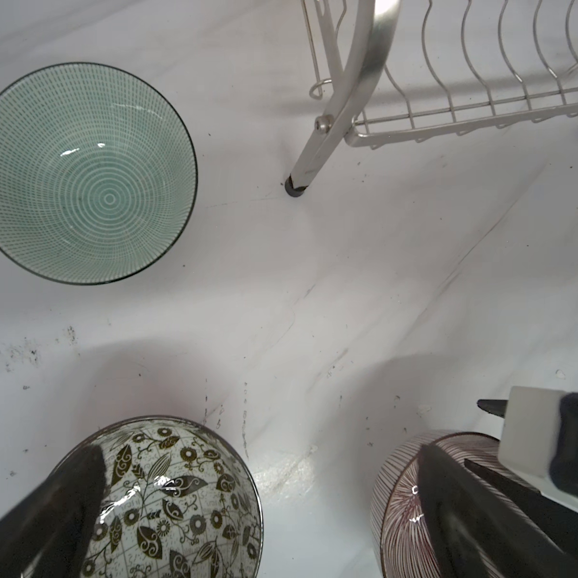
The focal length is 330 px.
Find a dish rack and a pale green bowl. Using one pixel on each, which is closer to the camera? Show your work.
Dish rack: pixel (464, 99), depth ~ 29.2 cm
Pale green bowl: pixel (81, 153), depth ~ 20.7 cm
Compare the depths: 20.7 < 29.2
Answer: pale green bowl
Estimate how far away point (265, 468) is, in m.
0.234
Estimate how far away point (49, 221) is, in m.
0.198
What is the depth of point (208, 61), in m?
0.251
